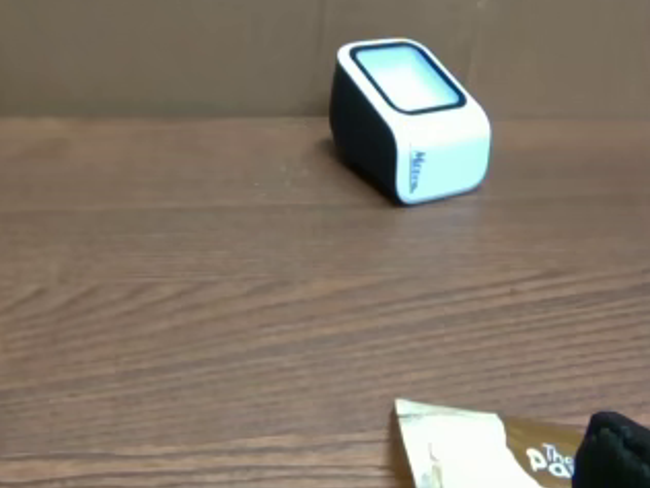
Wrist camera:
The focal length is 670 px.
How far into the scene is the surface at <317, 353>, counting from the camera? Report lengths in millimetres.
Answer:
Approx. 359mm
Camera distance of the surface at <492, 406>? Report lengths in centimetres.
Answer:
Approx. 34.3cm
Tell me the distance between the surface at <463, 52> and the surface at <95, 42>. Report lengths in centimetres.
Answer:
Approx. 33.9cm
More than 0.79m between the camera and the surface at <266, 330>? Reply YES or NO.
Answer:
NO
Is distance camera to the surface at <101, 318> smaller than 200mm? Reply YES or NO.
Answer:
NO
